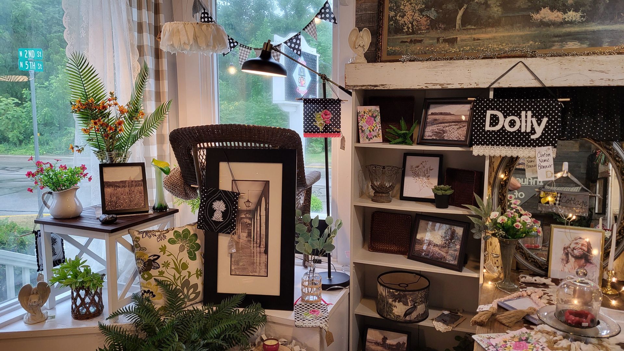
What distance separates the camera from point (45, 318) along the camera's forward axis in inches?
85.6

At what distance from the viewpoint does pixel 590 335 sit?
1388mm

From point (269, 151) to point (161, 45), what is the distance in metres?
0.92

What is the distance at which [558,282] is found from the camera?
192cm

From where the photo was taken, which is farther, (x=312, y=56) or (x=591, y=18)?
(x=312, y=56)

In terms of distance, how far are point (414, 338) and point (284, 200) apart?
1.06 m

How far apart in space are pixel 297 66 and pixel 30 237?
1.82 meters

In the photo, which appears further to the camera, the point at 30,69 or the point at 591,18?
the point at 30,69

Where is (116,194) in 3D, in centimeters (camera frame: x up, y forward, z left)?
(-10, 223, 98)

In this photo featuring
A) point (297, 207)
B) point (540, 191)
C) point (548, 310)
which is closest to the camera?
point (548, 310)

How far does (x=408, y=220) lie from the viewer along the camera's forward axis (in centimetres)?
224

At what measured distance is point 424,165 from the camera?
217cm

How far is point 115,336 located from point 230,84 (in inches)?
71.7

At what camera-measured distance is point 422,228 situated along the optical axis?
84.7 inches

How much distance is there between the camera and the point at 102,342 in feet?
6.75

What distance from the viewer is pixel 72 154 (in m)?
2.52

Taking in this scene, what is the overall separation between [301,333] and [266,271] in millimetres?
316

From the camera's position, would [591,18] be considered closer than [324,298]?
Yes

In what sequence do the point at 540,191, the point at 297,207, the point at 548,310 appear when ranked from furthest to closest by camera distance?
the point at 297,207 → the point at 540,191 → the point at 548,310

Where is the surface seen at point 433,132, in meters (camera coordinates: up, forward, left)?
(0.20, 2.03, -0.56)

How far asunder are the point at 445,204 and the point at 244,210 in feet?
3.03

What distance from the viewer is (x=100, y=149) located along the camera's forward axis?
88.3 inches

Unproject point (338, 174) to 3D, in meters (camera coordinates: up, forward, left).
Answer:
(0.01, 2.78, -0.16)
